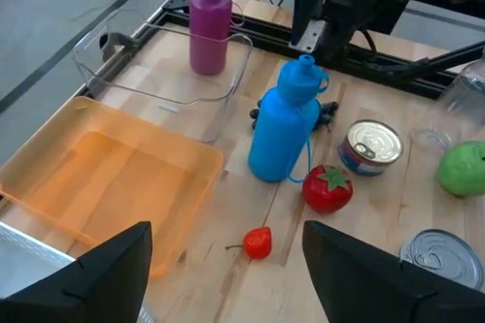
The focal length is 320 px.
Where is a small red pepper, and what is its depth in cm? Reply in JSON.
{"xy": [258, 239], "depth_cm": 39.7}
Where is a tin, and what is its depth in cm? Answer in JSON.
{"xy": [371, 145], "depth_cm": 47.8}
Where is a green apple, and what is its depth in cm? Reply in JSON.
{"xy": [473, 168], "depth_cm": 43.4}
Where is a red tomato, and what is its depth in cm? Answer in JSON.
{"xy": [327, 185], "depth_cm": 41.6}
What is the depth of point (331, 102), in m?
0.554
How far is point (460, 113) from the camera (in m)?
0.467
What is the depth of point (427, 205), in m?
0.470
